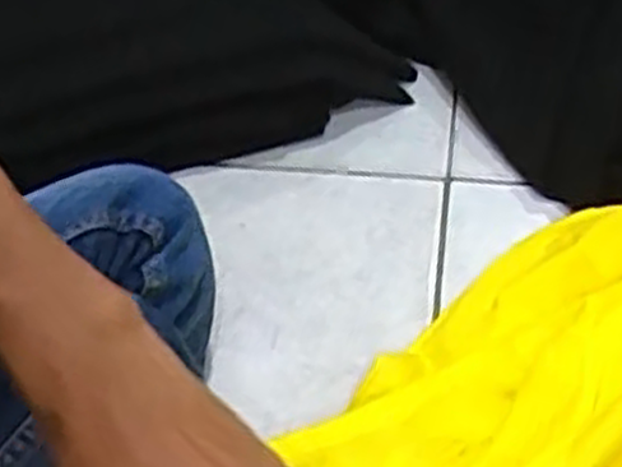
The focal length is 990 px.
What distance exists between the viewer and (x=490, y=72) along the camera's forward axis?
2.992 ft

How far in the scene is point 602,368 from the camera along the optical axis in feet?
1.823

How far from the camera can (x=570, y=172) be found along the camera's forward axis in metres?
0.908

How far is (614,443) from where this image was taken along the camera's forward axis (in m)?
0.495

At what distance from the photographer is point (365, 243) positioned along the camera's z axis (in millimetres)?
683

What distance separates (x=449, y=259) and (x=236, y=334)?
153 mm

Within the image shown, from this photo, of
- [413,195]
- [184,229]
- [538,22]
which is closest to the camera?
[184,229]

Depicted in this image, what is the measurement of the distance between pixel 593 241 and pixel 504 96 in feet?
0.997

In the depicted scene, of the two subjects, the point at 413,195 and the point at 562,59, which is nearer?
the point at 413,195

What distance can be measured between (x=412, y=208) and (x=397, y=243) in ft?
0.146

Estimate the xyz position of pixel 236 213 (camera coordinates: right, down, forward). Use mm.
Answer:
(-55, -15, 727)

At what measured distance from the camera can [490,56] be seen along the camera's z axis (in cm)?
90.0

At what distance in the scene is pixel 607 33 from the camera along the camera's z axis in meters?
0.811

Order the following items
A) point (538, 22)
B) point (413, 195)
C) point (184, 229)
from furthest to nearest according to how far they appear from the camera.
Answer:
1. point (538, 22)
2. point (413, 195)
3. point (184, 229)

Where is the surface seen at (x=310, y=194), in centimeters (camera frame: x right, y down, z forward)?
(0.0, -2.9, 73.6)

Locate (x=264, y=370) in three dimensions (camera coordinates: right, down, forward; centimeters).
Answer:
(-3.0, 8.9, 65.5)

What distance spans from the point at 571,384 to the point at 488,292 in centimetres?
10.5

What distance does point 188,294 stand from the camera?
564 millimetres

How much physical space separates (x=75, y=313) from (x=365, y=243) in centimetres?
32.0

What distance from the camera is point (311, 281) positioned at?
662 mm

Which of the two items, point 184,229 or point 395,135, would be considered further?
point 395,135

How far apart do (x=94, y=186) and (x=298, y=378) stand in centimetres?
18.8
